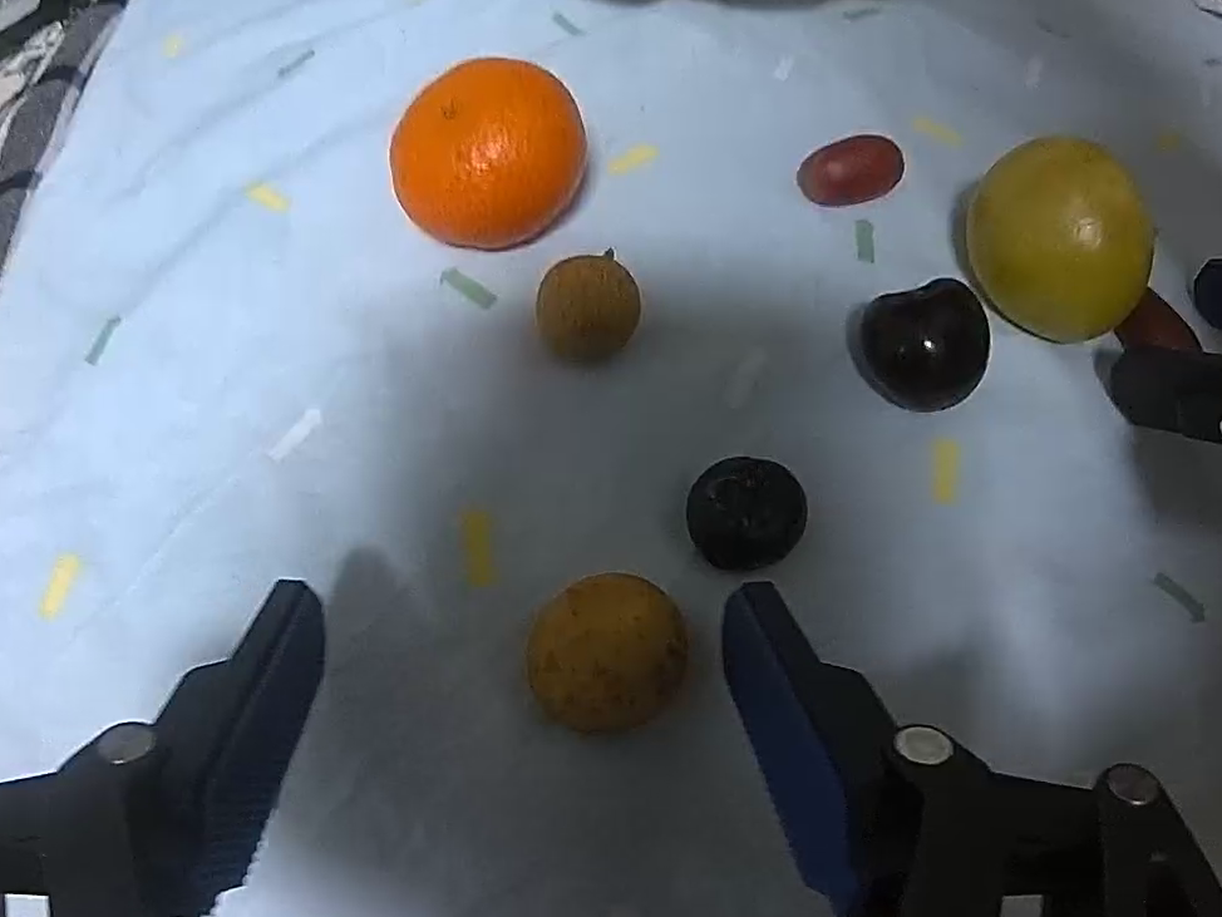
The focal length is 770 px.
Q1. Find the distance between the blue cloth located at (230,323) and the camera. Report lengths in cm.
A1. About 17.6 cm from the camera.

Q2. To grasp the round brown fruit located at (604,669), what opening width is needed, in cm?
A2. About 2.6 cm.

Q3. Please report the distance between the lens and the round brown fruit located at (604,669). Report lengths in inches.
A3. About 4.4 in.

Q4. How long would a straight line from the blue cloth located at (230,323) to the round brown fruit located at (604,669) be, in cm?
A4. Around 12.0 cm.

